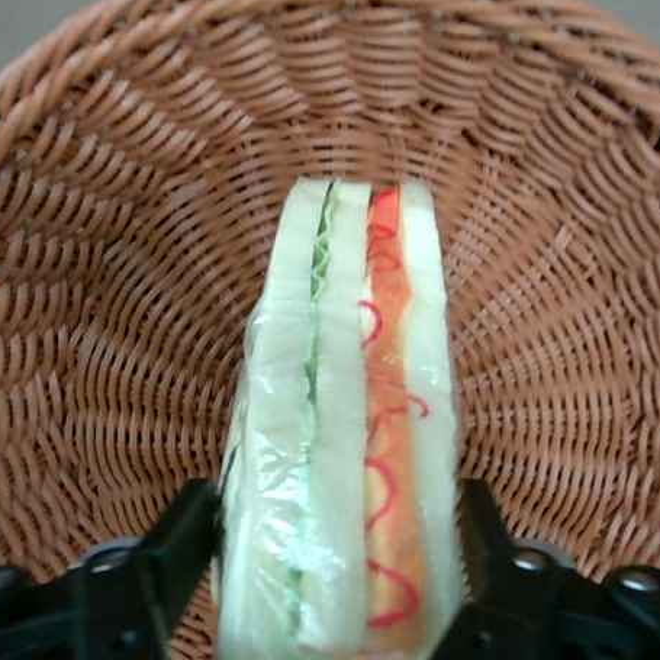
Which way should a virtual pan shift the view, right or left, so that the basket at x=612, y=298 drifts toward the edge? Format: JSON -> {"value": "left"}
If a hook dragged the basket at x=612, y=298 horizontally until it lined up with the picture's centre, would it move right or left? Format: JSON -> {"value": "left"}
